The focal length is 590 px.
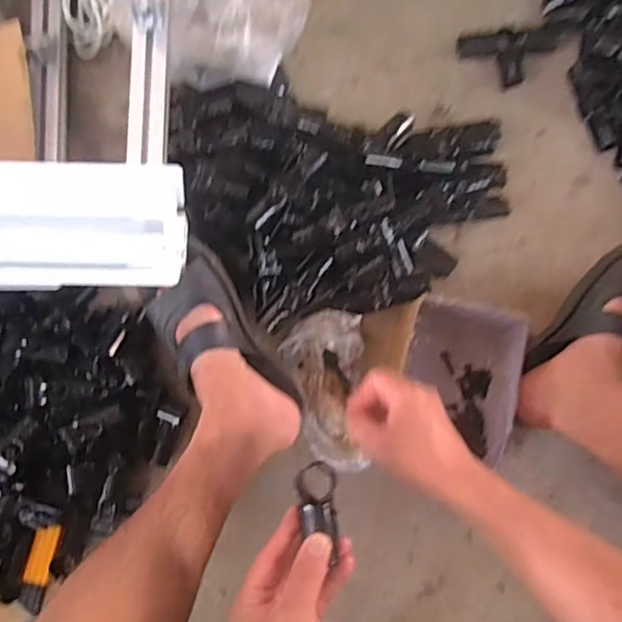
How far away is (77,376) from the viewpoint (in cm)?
69.4

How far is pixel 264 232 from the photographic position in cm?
75.6

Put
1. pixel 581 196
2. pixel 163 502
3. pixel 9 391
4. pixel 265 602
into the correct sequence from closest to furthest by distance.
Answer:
pixel 265 602 < pixel 163 502 < pixel 9 391 < pixel 581 196

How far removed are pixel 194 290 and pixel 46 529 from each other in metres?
0.347

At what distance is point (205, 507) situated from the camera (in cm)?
57.2

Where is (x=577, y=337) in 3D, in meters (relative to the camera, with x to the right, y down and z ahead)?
(0.319, 0.034, 0.747)

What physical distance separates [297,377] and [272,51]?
1.449 feet

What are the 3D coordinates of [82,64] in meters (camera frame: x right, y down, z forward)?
(-0.332, -0.355, 0.856)

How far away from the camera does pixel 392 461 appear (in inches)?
20.57

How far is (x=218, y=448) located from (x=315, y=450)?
16.3 centimetres

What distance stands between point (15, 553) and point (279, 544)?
0.411 m

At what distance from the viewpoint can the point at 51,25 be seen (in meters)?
0.824

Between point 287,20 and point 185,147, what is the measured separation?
0.674ft

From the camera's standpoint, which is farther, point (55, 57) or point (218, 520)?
point (55, 57)

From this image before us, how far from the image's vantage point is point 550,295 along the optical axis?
2.698 feet

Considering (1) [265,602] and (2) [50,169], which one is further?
(2) [50,169]

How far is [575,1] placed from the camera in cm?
88.7

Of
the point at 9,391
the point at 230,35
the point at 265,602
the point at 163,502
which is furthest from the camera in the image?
the point at 230,35

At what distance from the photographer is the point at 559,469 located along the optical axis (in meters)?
0.777

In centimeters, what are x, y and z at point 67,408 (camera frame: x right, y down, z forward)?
(-29.2, 11.7, 67.9)

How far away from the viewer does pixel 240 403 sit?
0.652 meters

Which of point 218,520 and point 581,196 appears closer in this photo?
point 218,520

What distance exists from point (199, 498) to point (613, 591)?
354 millimetres
